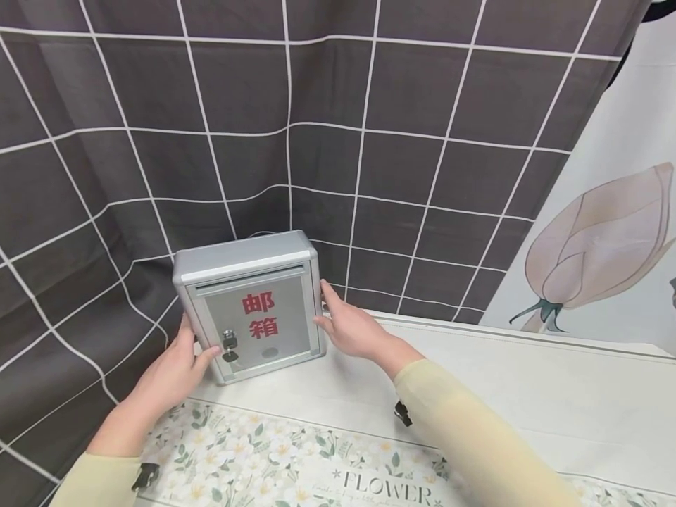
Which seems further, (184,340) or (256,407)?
(256,407)

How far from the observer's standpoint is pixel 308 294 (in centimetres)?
56.8

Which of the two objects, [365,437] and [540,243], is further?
[540,243]

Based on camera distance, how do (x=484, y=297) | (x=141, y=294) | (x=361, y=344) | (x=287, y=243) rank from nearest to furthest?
1. (x=361, y=344)
2. (x=287, y=243)
3. (x=141, y=294)
4. (x=484, y=297)

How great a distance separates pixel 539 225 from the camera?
1.836 ft

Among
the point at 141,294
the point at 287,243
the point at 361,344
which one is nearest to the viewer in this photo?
the point at 361,344

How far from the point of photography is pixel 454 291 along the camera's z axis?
68.3cm

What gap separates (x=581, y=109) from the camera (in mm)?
438

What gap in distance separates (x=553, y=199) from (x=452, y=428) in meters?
0.41

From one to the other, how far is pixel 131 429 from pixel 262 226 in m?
0.39

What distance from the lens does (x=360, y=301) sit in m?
0.77

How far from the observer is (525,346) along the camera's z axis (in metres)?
0.68

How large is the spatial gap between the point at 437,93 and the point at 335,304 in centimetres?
37.9

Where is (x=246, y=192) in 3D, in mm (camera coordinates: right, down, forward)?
(-158, -117, 577)

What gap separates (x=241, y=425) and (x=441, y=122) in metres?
0.62

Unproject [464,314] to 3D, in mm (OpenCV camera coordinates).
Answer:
(279, 150, 725)

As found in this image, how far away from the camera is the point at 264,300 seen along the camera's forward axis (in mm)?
537

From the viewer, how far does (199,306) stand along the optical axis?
49.9cm

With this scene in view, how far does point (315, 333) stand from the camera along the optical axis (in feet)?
2.06

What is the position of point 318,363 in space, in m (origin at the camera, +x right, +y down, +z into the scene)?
(-0.038, 0.243, 0.660)

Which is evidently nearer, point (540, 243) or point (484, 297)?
point (540, 243)

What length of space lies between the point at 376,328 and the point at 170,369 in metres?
0.30

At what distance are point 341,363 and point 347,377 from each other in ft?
0.12
